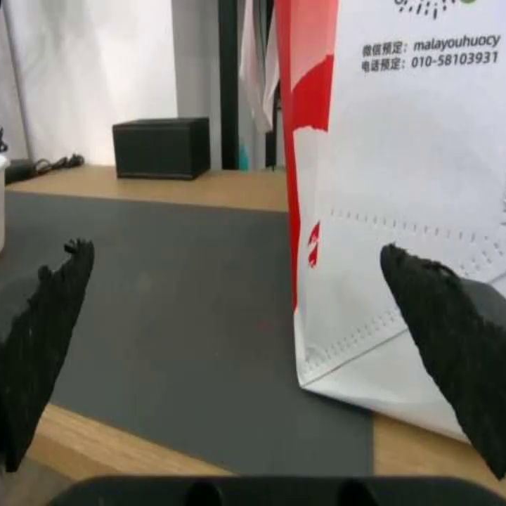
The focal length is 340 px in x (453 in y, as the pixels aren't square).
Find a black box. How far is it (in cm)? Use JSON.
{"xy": [168, 148], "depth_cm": 76.8}
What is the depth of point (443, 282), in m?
0.094
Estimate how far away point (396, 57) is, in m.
0.177
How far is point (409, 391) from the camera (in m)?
0.206
